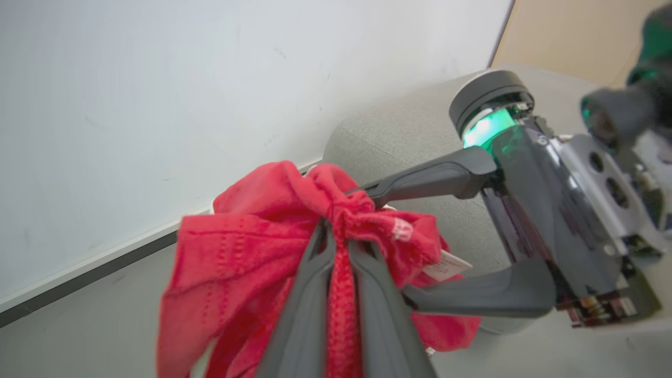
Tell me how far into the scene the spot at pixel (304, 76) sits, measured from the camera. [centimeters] Somewhere near 71.5 centimeters.
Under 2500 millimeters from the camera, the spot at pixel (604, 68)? Yes
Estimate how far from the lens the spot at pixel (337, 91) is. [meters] 0.825 meters from the camera.
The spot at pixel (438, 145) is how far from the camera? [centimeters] Estimated at 51.2 centimeters.
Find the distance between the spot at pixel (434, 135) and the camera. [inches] I'd estimate 21.3 inches.
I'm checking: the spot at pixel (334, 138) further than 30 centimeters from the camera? Yes
